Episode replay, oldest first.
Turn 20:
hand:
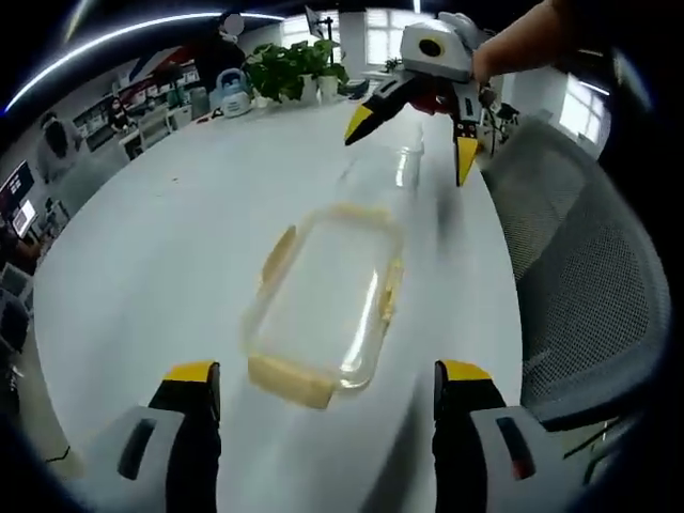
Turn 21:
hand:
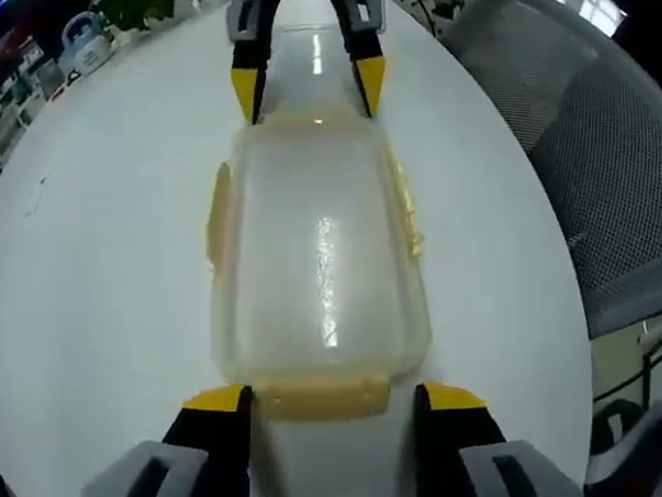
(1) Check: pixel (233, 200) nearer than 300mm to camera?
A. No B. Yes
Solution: B
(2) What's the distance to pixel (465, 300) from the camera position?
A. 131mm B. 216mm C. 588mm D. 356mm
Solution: A
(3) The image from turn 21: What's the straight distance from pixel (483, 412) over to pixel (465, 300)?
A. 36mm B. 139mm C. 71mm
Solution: C
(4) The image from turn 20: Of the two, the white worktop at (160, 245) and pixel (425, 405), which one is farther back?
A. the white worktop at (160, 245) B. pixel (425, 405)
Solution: A
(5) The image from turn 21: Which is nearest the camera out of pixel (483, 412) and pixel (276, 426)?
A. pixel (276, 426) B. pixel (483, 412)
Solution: B
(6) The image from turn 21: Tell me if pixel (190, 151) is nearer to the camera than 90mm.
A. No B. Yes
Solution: A
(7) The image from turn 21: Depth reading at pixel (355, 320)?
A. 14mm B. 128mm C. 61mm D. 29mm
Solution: B
